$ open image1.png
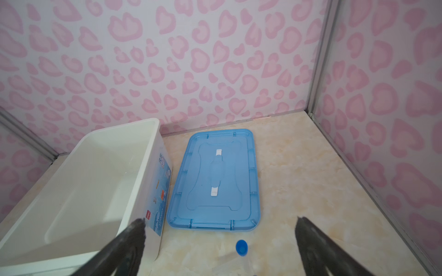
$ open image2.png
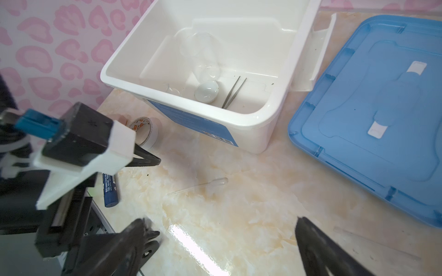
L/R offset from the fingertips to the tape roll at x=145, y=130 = Left by 20.3 centimeters.
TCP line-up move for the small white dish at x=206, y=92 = Left by 3.0 centimeters and up by 0.8 centimeters.
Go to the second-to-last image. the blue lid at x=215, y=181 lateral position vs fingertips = Left by 1.0 centimeters.
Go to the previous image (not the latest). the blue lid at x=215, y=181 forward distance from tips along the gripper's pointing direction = 29.8 centimeters.
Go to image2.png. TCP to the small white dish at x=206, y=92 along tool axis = 34.4 centimeters.
